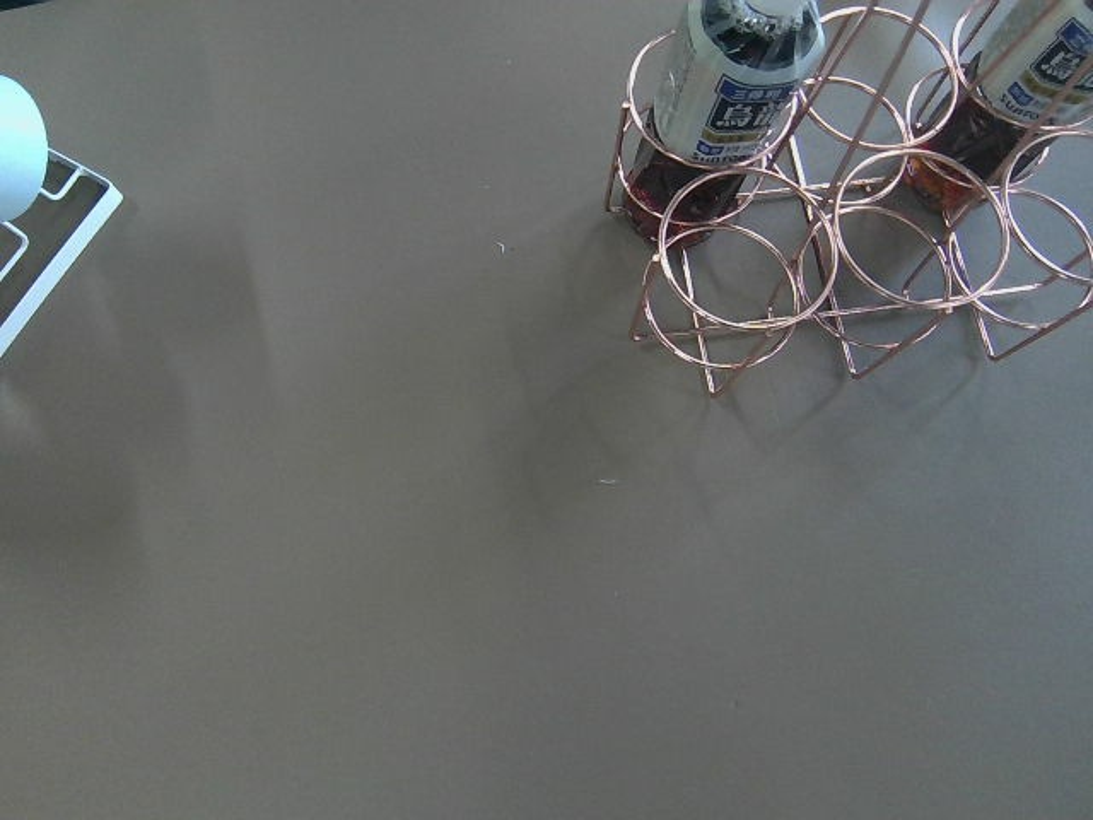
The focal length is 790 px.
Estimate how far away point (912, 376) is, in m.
0.488
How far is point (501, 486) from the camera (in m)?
0.464
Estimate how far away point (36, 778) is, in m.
0.417
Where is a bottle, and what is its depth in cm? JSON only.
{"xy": [742, 55], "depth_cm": 32.9}
